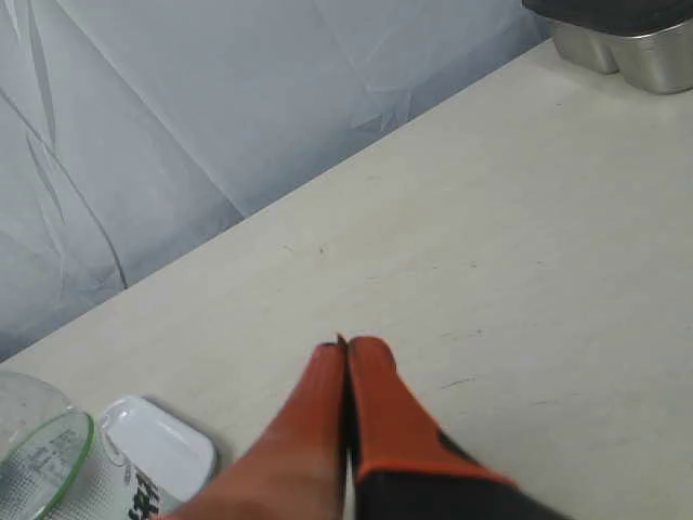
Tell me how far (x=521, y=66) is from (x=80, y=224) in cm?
61.9

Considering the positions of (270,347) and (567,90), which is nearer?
(270,347)

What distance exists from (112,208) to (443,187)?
478mm

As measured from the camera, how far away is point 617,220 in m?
0.372

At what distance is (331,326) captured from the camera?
0.446 m

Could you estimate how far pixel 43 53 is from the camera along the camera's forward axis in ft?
2.047

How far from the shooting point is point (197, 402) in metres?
0.465

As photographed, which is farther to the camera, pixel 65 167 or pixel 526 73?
pixel 65 167

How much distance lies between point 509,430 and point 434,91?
1.735ft

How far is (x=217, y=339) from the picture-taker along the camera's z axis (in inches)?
20.78

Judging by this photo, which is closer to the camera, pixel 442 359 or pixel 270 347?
pixel 442 359

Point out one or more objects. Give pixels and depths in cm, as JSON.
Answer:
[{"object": "bottle", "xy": [38, 467], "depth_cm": 21.3}]

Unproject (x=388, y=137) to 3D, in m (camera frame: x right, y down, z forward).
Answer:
(0.055, -0.129, 0.685)

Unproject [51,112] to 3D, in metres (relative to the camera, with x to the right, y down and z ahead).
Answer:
(-0.361, -0.155, 0.662)

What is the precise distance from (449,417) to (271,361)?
18.3 centimetres

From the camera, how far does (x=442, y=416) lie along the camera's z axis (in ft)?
1.066

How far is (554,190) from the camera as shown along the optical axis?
1.413ft

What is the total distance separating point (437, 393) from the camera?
338 millimetres
